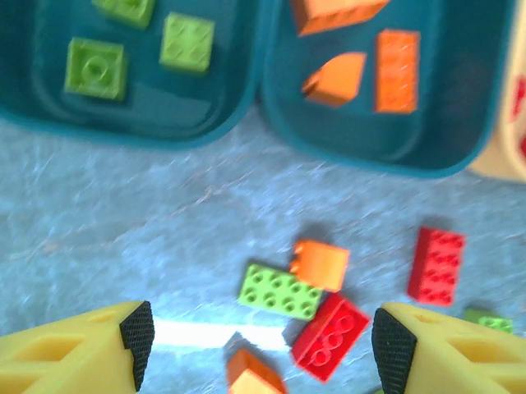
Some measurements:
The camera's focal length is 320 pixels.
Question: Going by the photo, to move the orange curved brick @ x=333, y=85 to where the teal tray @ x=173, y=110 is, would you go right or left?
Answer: left

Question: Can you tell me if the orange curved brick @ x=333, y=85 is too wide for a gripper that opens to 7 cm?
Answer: no

